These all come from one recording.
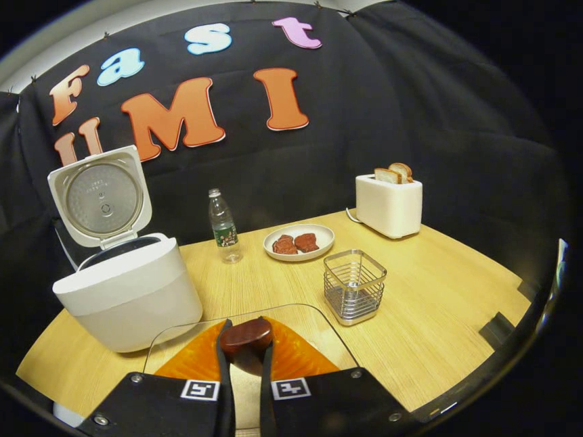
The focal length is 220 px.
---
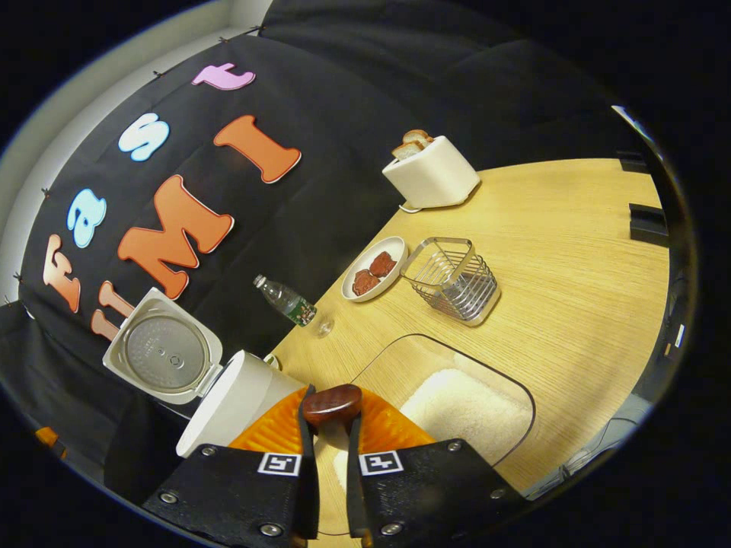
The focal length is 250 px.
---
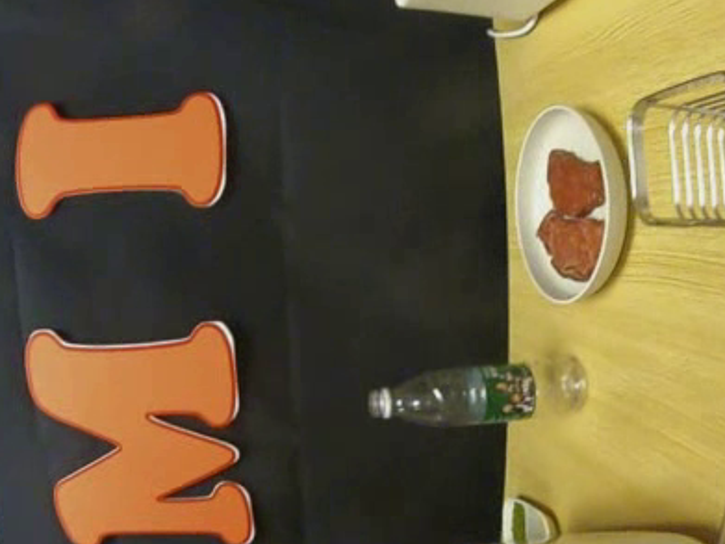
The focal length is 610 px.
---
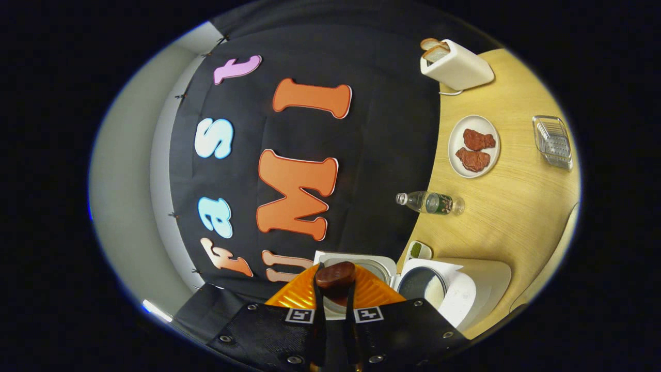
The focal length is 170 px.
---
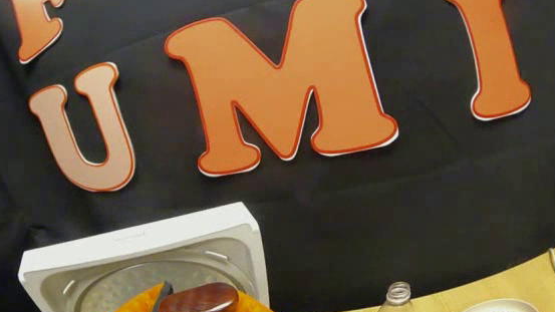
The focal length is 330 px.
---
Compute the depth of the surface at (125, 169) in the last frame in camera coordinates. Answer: roughly 25.3 inches
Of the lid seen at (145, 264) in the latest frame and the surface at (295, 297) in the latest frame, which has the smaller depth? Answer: the lid seen at (145, 264) in the latest frame
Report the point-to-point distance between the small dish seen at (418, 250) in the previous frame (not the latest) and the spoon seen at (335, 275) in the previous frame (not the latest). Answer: roughly 25.0 inches
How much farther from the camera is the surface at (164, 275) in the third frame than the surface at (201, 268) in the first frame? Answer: 7.4 inches
